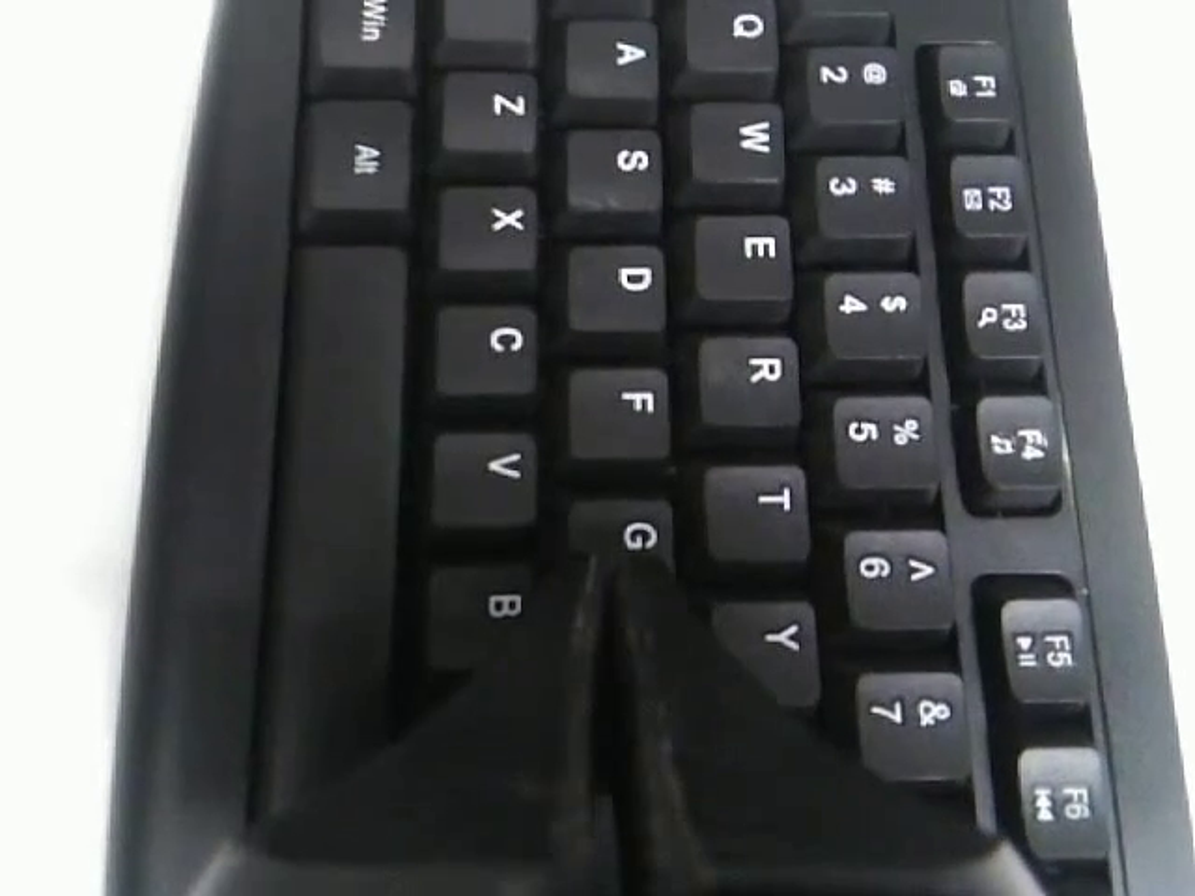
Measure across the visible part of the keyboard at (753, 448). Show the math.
True span ≈ 14.4 cm
Endpoints: (150, 448), (1132, 448)
Span in the image = 1132 - 150 = 982 px
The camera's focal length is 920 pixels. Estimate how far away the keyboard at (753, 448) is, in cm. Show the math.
Depth = focal length · true span / span in the image = 920 · 14.4 / 982 = 13.5 cm
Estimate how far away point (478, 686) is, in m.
0.083
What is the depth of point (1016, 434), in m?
0.133
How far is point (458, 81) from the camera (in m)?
0.143
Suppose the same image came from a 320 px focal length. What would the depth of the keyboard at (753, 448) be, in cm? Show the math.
Depth = focal length · true span / span in the image = 320 · 14.4 / 982 = 4.7 cm
